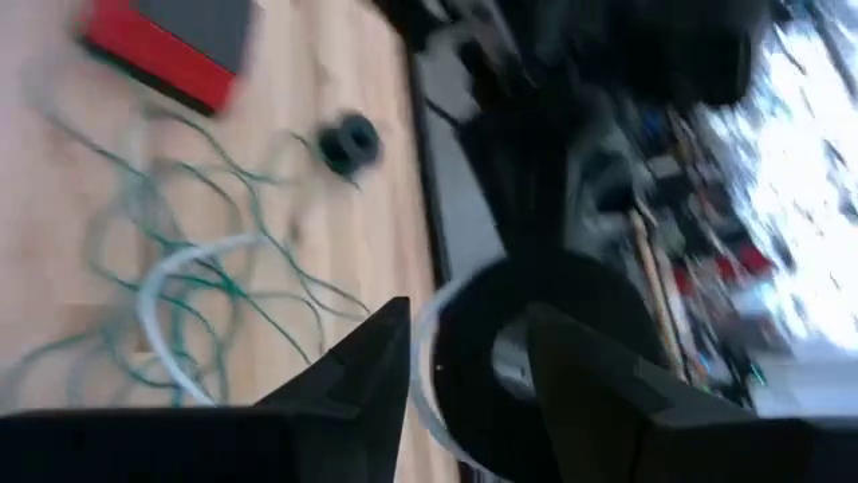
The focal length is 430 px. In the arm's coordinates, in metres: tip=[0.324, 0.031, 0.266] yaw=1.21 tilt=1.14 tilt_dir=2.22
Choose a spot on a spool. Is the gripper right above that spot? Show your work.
Spool: at (472, 338)
Going straight down, the gripper lands at: (109, 417)
Gap right in the image ≈ 0.026 m
Gap up in the image ≈ 0.005 m
Image right, in the arm's axes = (cos(yaw), sin(yaw)) = (cos(1.21), sin(1.21)) = (0.353, 0.936)
Image up, in the arm's axes = (-sin(yaw), cos(yaw)) = (-0.936, 0.353)
Move = gap right · image right + gap up · image up = 0.026 · (0.353, 0.936) + 0.005 · (-0.936, 0.353) = (0.004, 0.026) m
Target = tip + move = (0.324, 0.031) + (0.004, 0.026) = (0.328, 0.057) m
Length of the move = √(0.004² + 0.026²) = 0.026 m
Lined up (within 0.02 m)? 0.026 ≥ 0.02, so no
